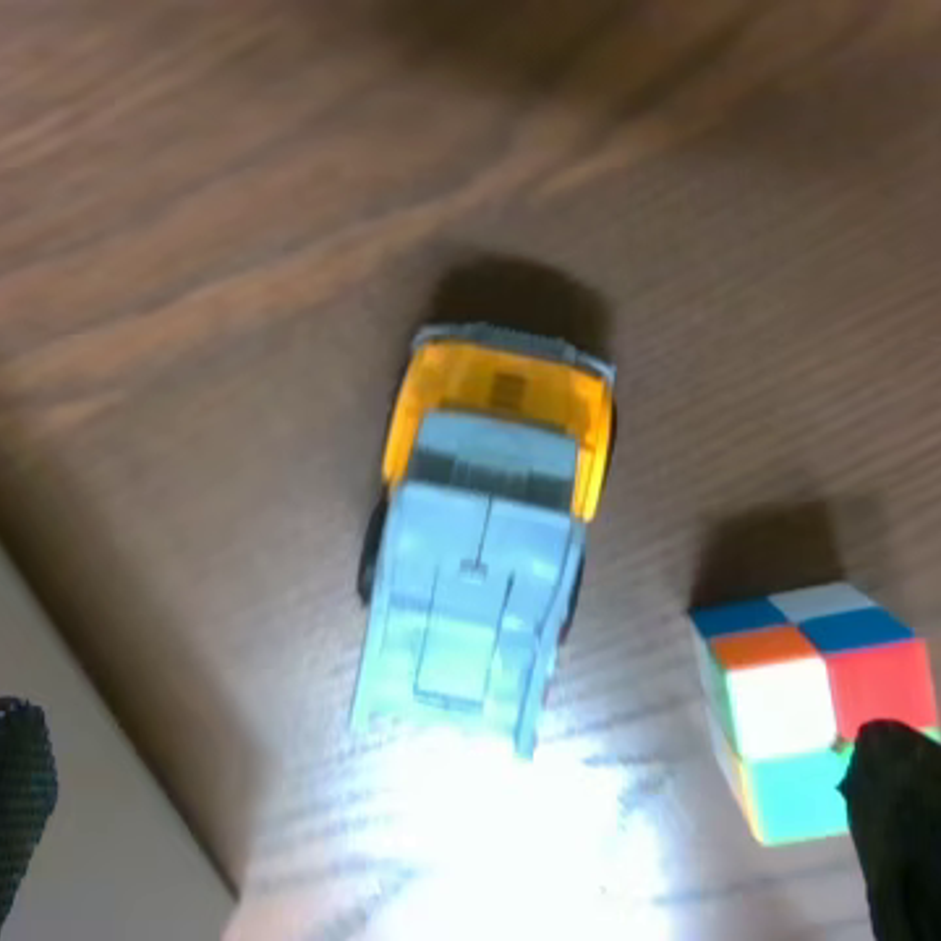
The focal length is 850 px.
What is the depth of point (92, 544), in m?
0.280
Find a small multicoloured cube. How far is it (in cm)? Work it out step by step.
Position in the image: (811, 662)
Edges: (800, 592), (846, 828)
Apparent size = √((846 - 800)² + (828 - 592)²) = 240 px
Actual size ≈ 6.5 cm
Distance from the camera = focal length · actual size / apparent size = 850 · 6.5 / 240 = 23.0 cm
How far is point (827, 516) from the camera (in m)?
0.259
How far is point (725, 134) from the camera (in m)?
0.246
